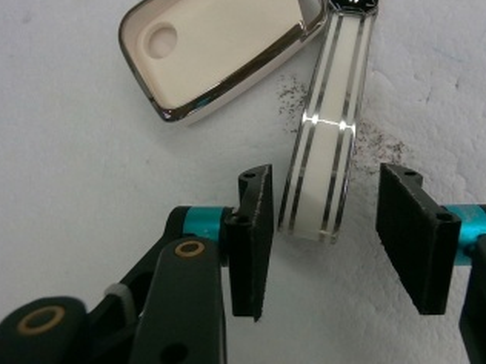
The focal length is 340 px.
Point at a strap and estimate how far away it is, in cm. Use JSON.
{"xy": [328, 149], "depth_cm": 10.1}
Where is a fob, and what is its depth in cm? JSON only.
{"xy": [217, 48], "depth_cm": 11.4}
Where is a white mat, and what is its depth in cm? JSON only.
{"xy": [65, 186], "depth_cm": 12.4}
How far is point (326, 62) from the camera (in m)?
0.106
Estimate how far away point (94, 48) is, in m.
0.124
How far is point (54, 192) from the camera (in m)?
0.124
